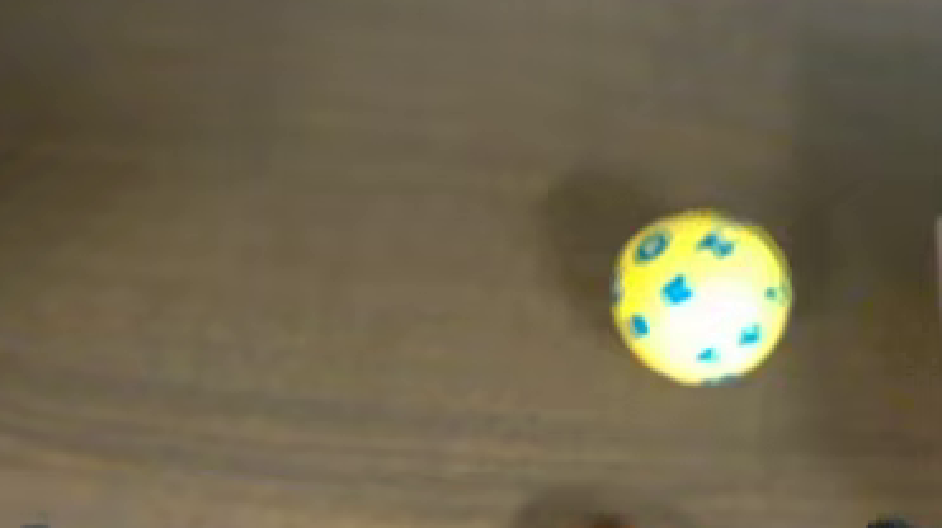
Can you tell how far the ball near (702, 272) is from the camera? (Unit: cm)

29.7 centimeters

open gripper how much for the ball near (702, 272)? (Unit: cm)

6.5 centimeters

